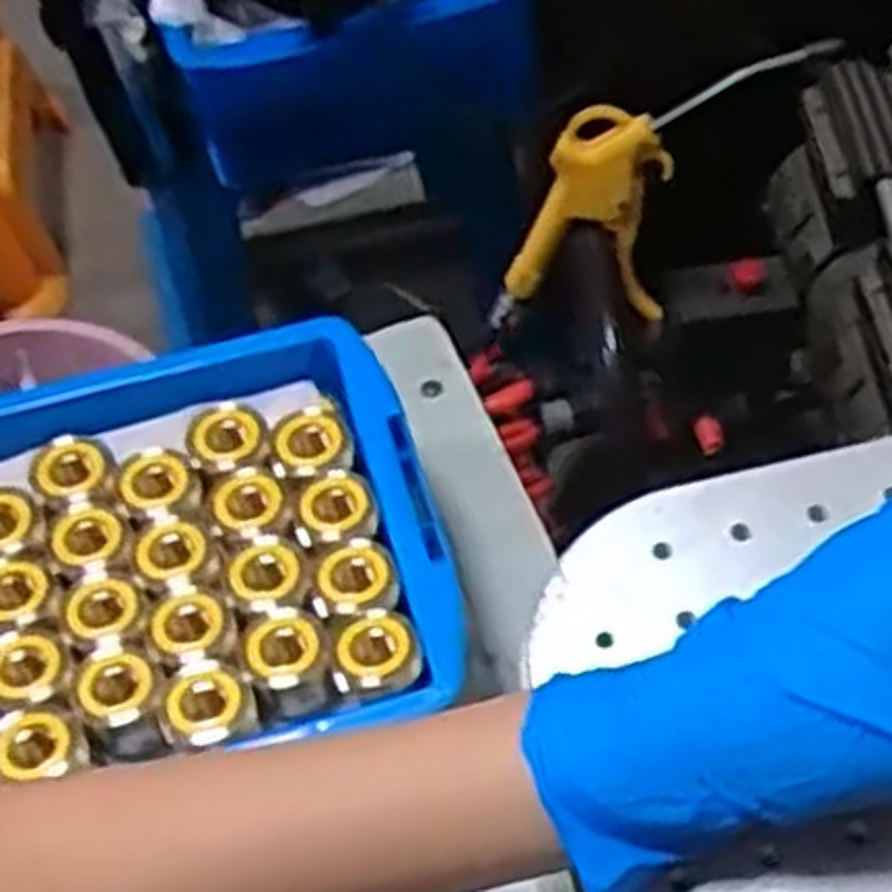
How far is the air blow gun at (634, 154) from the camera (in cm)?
77.2
